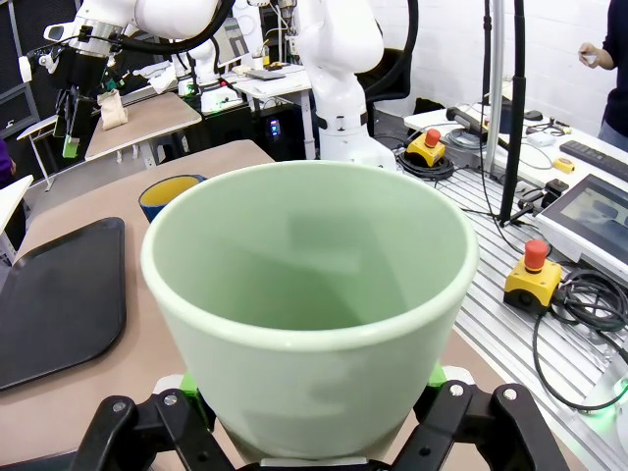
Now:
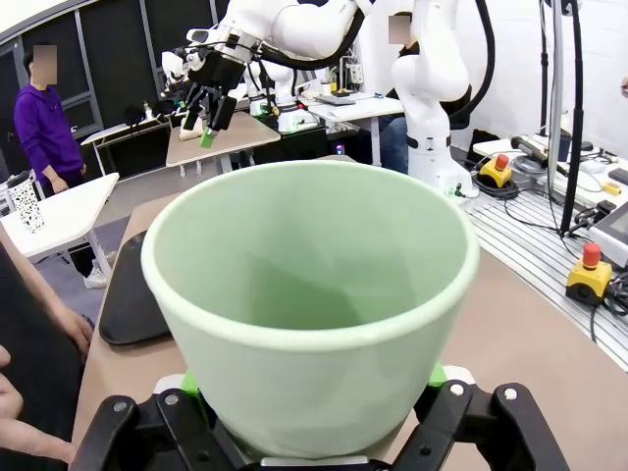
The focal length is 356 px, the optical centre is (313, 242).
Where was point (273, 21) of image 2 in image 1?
[134, 2]
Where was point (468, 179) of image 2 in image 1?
[391, 159]
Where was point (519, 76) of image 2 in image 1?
[464, 42]
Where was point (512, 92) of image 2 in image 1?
[457, 59]
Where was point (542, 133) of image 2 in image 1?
[484, 102]
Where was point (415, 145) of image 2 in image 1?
[324, 125]
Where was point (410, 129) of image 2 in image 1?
[319, 106]
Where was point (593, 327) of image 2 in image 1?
[536, 342]
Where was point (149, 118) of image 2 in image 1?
hidden
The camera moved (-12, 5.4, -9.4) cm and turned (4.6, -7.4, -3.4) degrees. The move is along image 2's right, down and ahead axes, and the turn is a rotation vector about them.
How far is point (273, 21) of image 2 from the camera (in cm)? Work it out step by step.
Match in image 1: (134, 2)
Lens distortion: too large to triangulate
Depth ≈ 53.6 cm
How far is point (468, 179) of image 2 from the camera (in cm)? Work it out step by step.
Match in image 1: (391, 159)
Lens distortion: too large to triangulate
Depth ≈ 89.8 cm
